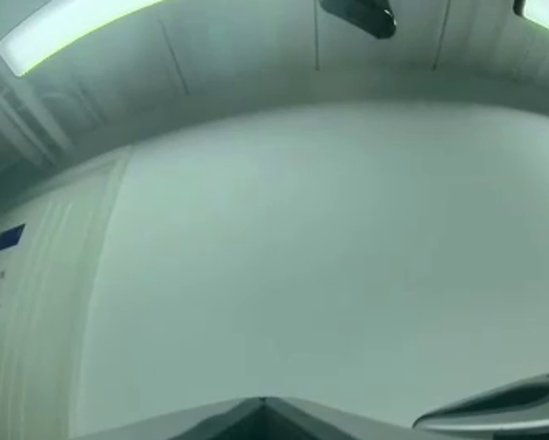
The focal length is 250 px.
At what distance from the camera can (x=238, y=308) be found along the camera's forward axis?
1.749ft

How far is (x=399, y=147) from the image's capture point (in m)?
0.771

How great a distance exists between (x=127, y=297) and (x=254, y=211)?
42.3 centimetres

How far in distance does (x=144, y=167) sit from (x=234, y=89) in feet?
1.852

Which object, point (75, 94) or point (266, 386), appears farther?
point (75, 94)

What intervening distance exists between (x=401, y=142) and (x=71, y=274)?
1.162m

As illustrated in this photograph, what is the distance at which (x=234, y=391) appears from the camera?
42.3 cm

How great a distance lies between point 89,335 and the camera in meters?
0.530

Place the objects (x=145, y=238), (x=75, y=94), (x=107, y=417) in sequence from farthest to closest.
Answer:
(x=75, y=94)
(x=145, y=238)
(x=107, y=417)

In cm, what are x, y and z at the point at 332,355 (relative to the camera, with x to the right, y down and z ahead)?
(12.2, 27.2, 45.1)

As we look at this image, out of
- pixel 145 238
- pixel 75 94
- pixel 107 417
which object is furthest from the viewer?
pixel 75 94

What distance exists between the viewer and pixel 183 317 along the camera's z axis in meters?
0.535

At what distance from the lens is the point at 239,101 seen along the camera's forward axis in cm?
106.7

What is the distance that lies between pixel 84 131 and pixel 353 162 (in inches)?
60.39

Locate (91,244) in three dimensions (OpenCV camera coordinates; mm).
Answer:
(-614, 58, 721)

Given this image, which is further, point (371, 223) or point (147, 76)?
point (147, 76)

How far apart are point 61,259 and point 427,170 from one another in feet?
4.066

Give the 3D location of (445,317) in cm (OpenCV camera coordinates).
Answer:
(38.1, 19.5, 45.8)

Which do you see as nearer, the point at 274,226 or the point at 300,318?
the point at 300,318

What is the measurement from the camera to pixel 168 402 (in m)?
0.416

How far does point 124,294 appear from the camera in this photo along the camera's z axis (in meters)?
0.592

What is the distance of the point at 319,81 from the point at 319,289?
954 mm

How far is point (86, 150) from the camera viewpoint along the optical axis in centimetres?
112.1
